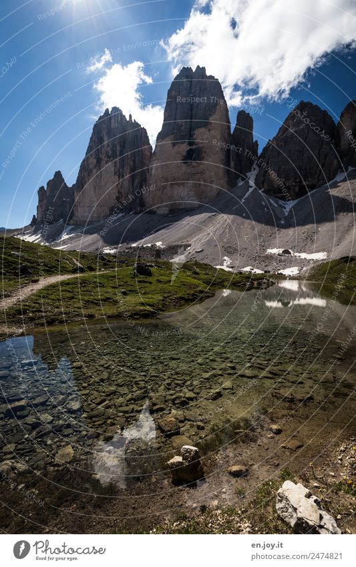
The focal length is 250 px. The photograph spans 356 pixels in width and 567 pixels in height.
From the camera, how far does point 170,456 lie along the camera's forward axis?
855 centimetres

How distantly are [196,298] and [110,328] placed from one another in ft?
87.2

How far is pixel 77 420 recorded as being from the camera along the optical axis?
10.5 m

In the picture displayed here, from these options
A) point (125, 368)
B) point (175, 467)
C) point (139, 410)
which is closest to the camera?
point (175, 467)

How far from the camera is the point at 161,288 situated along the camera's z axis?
50500 mm

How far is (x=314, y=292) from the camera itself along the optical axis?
61562 millimetres

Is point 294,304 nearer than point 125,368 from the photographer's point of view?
No

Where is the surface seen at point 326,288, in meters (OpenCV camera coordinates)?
(43.15, 1.55, 72.94)

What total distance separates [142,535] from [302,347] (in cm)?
1818

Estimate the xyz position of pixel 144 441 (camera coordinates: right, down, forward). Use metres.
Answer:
(-1.24, 5.86, 9.32)

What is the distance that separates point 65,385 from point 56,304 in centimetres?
1995

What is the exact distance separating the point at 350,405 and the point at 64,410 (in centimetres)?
1277

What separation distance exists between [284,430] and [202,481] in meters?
4.13

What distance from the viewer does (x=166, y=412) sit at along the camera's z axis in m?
11.2

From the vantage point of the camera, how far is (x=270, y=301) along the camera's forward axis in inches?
1889

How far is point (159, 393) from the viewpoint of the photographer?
12.9 metres

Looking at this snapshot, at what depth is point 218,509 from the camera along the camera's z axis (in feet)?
20.6

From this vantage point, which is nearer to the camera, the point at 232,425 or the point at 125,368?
the point at 232,425

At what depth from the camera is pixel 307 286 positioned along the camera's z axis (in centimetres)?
7688

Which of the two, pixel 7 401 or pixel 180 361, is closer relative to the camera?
pixel 7 401

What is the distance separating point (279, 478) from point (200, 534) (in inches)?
121

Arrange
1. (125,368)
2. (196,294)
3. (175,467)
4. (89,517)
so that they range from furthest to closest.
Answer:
(196,294) > (125,368) > (175,467) > (89,517)

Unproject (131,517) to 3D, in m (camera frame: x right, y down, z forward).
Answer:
(-1.15, 5.84, 6.27)
